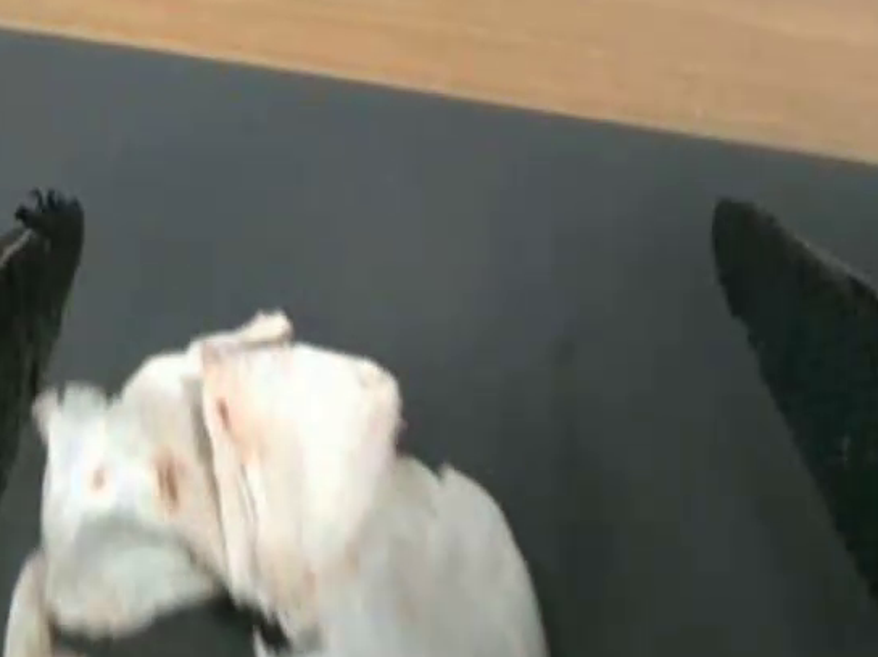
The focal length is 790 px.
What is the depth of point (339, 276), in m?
0.191
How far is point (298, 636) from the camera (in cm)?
12.2
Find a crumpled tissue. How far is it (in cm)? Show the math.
Location: (282, 516)
Endpoints: (37, 547), (504, 516)
Span in the image = √((504 − 37)² + (547 − 516)²) = 468 px
True span ≈ 7.9 cm
Depth = focal length × true span / span in the image = 790 × 7.9 / 468 = 13.3 cm
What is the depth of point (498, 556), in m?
0.132
